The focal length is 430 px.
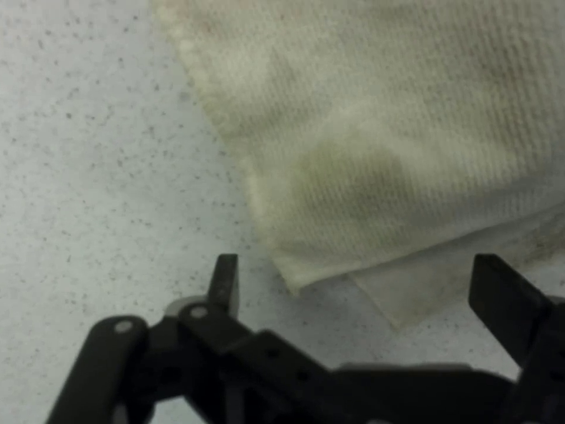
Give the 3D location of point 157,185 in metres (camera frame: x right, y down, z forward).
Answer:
(-0.050, -0.010, 0.171)

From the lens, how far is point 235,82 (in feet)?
0.482

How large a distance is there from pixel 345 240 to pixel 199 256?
0.066 metres

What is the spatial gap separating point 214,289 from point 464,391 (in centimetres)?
7.1

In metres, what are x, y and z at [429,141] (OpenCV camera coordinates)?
(0.044, -0.021, 0.130)

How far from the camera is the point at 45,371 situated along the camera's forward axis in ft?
0.778

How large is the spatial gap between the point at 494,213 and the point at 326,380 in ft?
0.304

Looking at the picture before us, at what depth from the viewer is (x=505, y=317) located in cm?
13.8

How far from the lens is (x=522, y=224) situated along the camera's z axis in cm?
17.1

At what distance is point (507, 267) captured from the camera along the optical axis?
143 mm

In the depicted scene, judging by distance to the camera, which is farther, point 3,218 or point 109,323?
point 3,218

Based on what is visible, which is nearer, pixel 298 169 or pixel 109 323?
pixel 109 323

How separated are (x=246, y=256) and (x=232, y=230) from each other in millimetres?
14

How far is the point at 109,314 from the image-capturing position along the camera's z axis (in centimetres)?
21.0

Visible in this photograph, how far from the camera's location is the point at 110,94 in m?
0.152

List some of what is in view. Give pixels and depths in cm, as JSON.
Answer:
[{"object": "cloth", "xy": [391, 148], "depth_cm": 13.5}]

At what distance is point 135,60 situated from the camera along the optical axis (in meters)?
0.146

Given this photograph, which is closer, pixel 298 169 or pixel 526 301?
pixel 526 301
